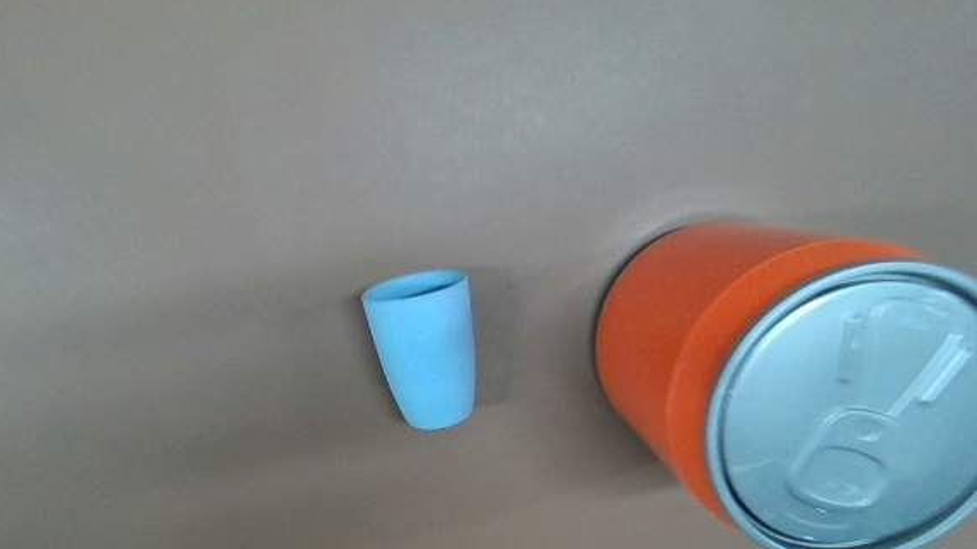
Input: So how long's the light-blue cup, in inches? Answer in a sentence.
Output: It comes to about 4.7 in.
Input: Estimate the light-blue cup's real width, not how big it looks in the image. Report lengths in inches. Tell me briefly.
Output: Best guess: 2.7 in.
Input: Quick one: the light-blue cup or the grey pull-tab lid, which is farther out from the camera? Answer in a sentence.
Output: I'd go with the light-blue cup.
